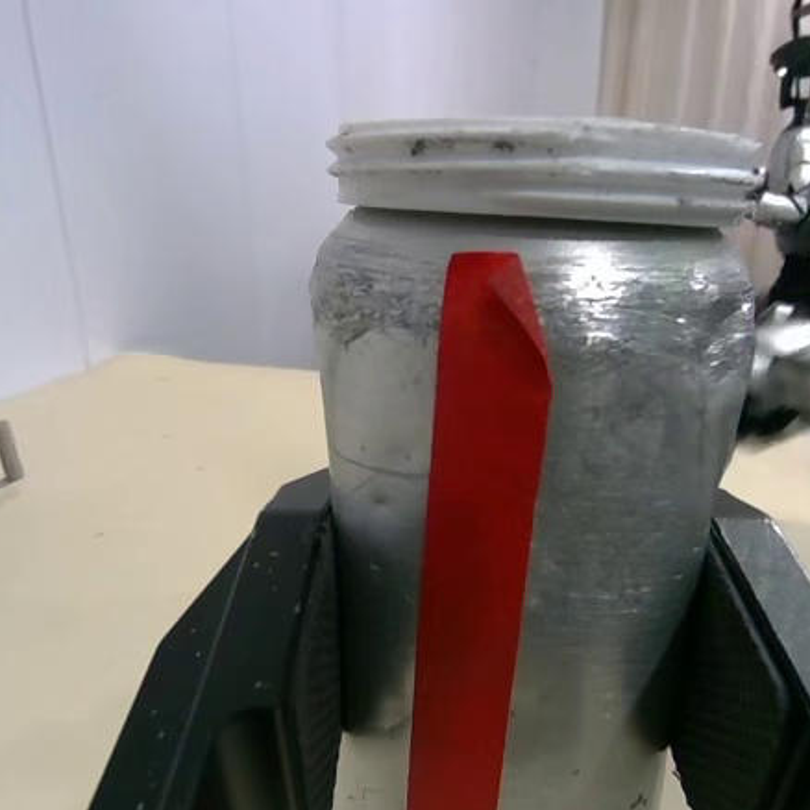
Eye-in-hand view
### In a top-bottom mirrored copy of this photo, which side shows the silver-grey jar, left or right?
right

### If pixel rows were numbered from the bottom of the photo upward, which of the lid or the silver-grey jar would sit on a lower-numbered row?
the silver-grey jar

